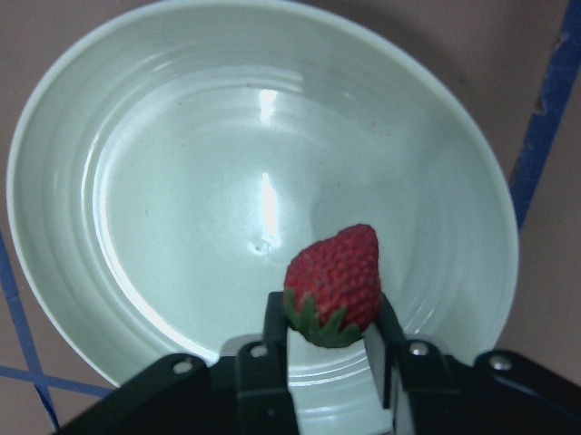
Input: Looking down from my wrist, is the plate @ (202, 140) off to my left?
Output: Yep
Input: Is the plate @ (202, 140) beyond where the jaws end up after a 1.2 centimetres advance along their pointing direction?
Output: Yep
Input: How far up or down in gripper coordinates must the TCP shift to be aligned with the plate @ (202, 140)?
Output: Up by 6.5 centimetres
